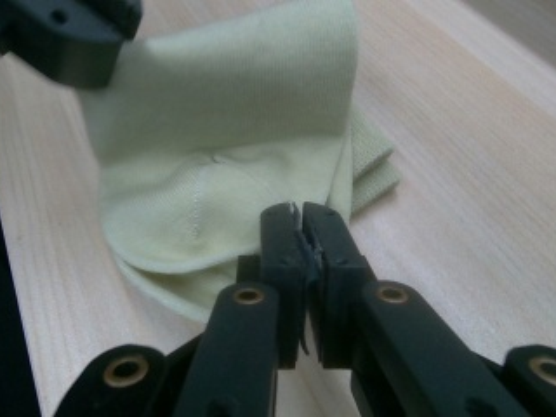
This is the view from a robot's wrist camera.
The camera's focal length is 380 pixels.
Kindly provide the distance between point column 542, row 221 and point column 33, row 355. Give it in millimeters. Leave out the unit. 167
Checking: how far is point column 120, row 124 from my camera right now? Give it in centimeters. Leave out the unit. 10
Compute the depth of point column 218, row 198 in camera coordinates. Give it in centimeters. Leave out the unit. 10
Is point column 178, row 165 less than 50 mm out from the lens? No.
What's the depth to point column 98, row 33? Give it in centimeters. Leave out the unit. 7
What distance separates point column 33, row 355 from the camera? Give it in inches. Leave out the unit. 5
